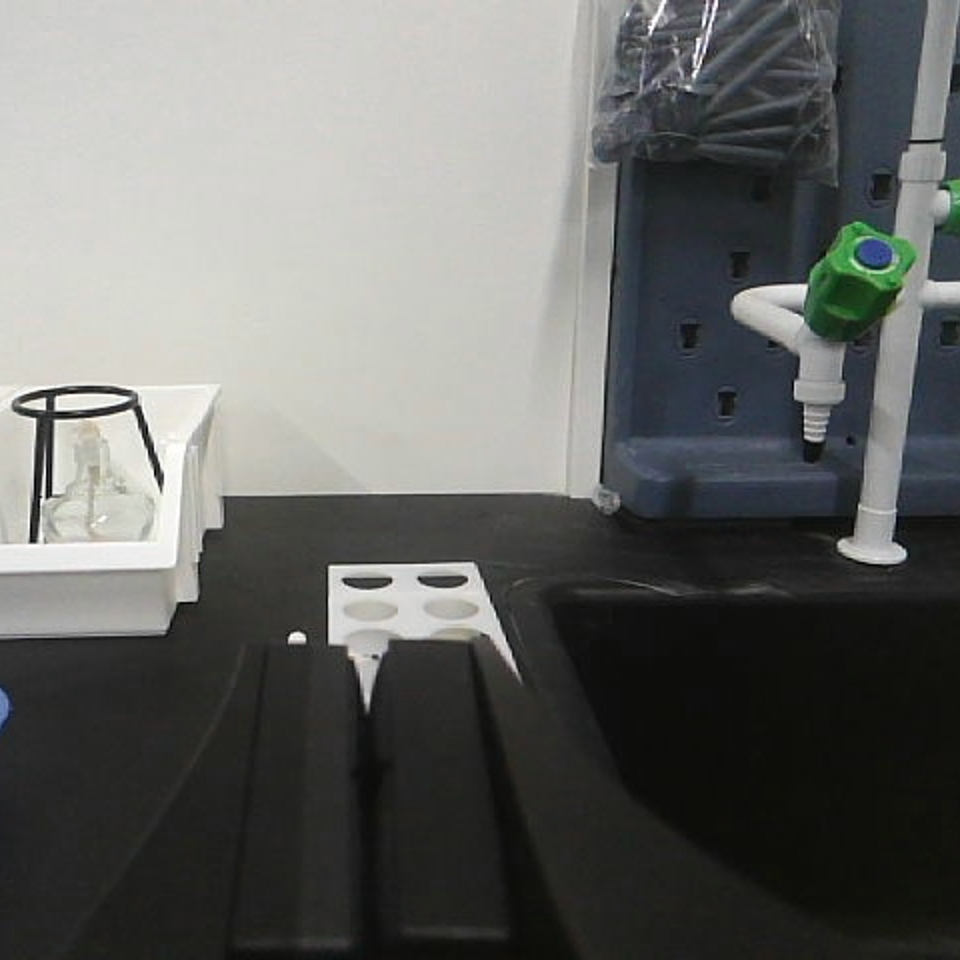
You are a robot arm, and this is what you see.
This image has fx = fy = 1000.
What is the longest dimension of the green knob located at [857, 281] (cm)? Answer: 5.4 centimeters
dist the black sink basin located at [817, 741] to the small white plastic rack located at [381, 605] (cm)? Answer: 41.4 centimeters
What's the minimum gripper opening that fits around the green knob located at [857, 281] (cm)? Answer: 3.9 centimeters
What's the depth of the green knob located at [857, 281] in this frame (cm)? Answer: 46.5 centimeters
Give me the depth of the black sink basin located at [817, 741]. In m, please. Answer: 0.676 meters
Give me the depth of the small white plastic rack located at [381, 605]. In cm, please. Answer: 41.6 centimeters
